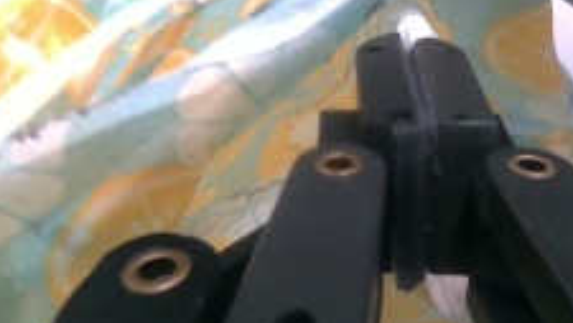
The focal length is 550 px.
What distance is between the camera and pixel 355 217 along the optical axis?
0.07 meters

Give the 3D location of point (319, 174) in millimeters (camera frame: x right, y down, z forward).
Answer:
(5, 2, 79)

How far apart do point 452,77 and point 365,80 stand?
1.6 centimetres

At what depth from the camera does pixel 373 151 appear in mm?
89

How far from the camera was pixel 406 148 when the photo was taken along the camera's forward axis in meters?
0.09

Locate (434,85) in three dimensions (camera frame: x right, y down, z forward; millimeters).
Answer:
(26, -14, 96)

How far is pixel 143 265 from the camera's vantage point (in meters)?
0.07

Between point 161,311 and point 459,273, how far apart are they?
0.171 feet

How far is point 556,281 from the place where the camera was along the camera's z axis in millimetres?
57

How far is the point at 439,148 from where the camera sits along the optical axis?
0.279 feet

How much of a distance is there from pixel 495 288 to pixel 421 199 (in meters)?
0.02

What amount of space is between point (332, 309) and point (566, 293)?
25mm

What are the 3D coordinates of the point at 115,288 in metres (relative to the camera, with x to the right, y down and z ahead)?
(-0.018, 0.014, 0.065)

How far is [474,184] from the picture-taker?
0.273 ft

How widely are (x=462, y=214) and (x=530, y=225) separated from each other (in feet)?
0.07

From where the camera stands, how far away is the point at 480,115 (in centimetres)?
8.6

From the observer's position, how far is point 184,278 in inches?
2.57
